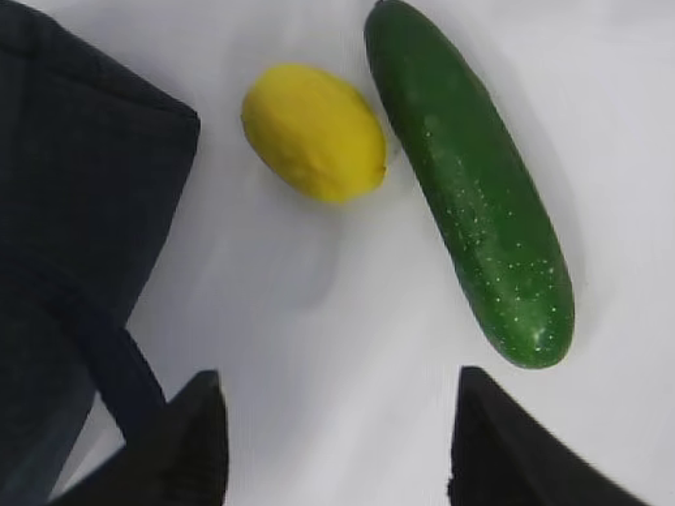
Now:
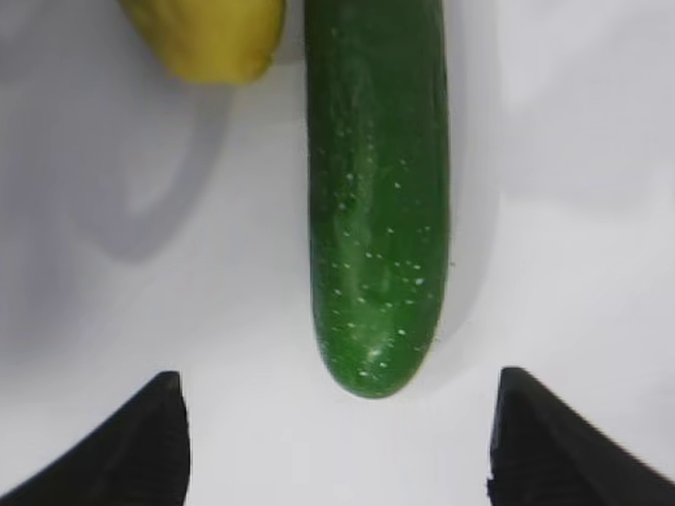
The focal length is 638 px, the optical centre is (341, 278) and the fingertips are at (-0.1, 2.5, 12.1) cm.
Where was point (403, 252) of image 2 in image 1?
[532, 255]
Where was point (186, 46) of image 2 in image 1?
[335, 180]
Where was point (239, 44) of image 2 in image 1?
[368, 165]
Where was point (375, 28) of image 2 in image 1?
[453, 120]
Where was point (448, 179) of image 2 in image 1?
[536, 197]
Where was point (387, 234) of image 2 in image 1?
[517, 248]
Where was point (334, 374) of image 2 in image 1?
[514, 359]
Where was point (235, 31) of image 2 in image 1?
[364, 159]
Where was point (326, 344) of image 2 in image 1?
[503, 340]
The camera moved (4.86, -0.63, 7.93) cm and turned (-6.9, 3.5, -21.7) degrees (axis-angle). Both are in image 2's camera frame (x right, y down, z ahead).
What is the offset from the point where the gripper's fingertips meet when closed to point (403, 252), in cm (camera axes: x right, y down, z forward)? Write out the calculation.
Match in image 1: (532, 255)
Lens distortion: small
With the camera's turn undone = (532, 255) rotated by (6.9, -3.5, 21.7) degrees = (501, 245)
Shift in x = 501 - 403 = 98 px
Pixels from centre = 501 - 341 = 160 px
Depth = (focal length · move right - pixels from centre · move ahead) / shift = (638 · 4.86 - 160 · 7.93) / 98 = (3100.68 - 1268.8) / 98 = 1831.88 / 98 = 18.7 cm
Right of the camera = (x - centre x) · depth / focal length = (403 - 341) · 18.7 / 638 = 1.8 cm
Down from the camera = (y - centre y) · depth / focal length = (252 - 278) · 18.7 / 638 = -0.8 cm
From the fingertips = (right, down, depth) - fingertips = (1.8, -0.8, 18.7) - (-0.1, 2.5, 12.1) = (1.9, -3.3, 6.6) cm
Between the fingers? no
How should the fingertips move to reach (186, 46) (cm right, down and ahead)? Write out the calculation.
Match in image 1: (335, 180)
Lens distortion: small
With the camera's turn undone = (335, 180) rotated by (6.9, -3.5, 21.7) degrees = (349, 99)
Shift in x = 349 - 186 = 163 px
Pixels from centre = 349 - 341 = 8 px
Depth = (focal length · move right - pixels from centre · move ahead) / shift = (638 · 4.86 - 8 · 7.93) / 163 = (3100.68 - 63.44) / 163 = 3037.24 / 163 = 18.6 cm
Right of the camera = (x - centre x) · depth / focal length = (186 - 341) · 18.6 / 638 = -4.5 cm
Down from the camera = (y - centre y) · depth / focal length = (46 - 278) · 18.6 / 638 = -6.8 cm
From the fingertips = (right, down, depth) - fingertips = (-4.5, -6.8, 18.6) - (-0.1, 2.5, 12.1) = (-4.4, -9.3, 6.5) cm
Between the fingers? no
